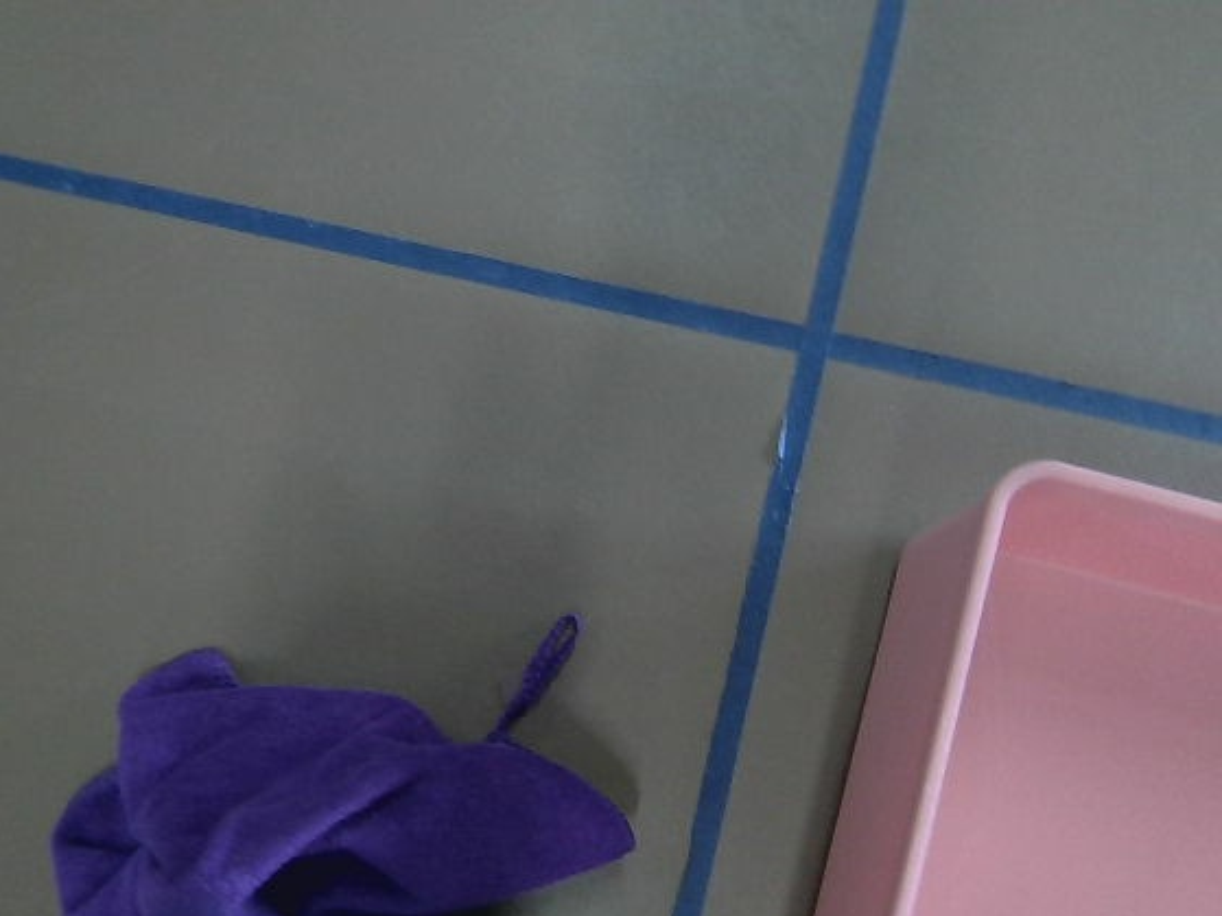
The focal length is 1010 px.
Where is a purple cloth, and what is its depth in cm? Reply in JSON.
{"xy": [276, 842], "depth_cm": 27.0}
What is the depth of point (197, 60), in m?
0.38
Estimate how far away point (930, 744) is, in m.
0.26
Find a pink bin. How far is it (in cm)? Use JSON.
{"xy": [1019, 897], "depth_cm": 34.0}
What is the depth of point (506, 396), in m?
0.37
